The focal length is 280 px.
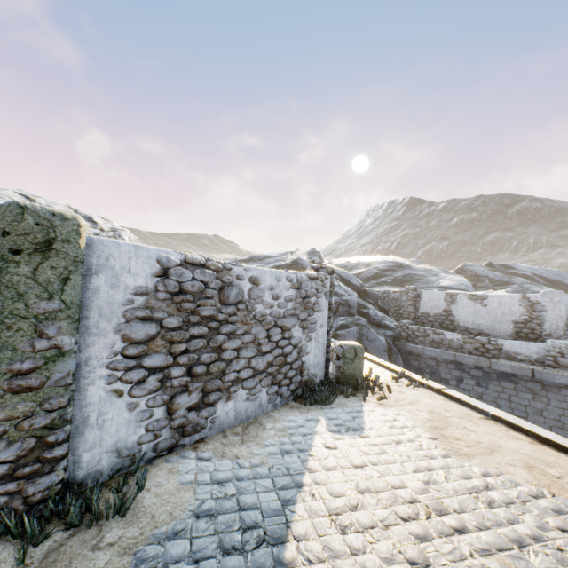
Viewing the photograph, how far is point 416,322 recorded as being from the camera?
16.4 metres

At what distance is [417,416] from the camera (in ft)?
19.9

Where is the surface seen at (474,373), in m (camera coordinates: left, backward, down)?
(-8.78, -13.09, 4.11)

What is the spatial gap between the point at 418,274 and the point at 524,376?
17.2 metres

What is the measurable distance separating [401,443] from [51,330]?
5.37 metres

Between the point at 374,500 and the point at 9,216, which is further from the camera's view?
the point at 374,500

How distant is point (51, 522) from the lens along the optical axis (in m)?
2.90

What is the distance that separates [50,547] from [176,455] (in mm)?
1629

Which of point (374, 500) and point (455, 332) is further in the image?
point (455, 332)

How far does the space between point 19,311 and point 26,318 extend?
0.09 meters

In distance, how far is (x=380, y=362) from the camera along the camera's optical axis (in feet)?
33.5

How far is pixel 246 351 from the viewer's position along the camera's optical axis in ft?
17.4

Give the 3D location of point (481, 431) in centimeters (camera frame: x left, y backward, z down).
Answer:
(-385, -554, 288)

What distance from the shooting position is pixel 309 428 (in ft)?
17.2

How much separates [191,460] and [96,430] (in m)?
1.35

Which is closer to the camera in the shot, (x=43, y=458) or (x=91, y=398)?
(x=43, y=458)

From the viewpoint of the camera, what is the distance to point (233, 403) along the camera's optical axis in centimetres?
511

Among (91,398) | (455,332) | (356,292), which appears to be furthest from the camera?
(356,292)

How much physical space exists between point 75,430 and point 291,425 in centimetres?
338

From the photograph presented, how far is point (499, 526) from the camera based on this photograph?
3.21m

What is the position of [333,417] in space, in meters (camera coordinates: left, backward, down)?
(-1.00, -5.75, 2.71)

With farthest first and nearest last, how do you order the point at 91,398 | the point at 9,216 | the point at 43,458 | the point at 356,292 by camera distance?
the point at 356,292
the point at 91,398
the point at 43,458
the point at 9,216

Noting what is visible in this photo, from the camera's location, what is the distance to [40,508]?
9.72 ft
